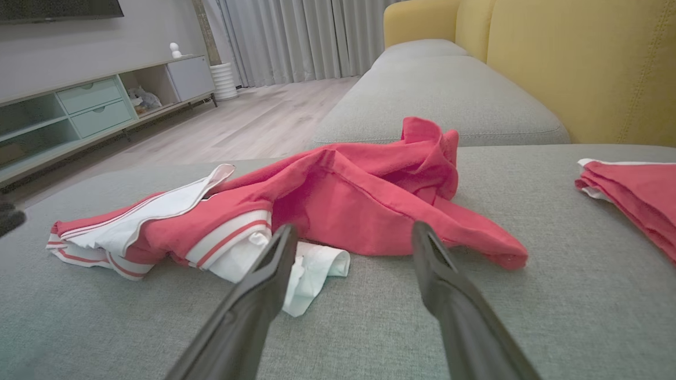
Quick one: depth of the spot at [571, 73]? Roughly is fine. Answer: 0.58 meters
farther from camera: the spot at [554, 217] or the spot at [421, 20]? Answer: the spot at [421, 20]
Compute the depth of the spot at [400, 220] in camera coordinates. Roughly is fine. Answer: 0.19 meters
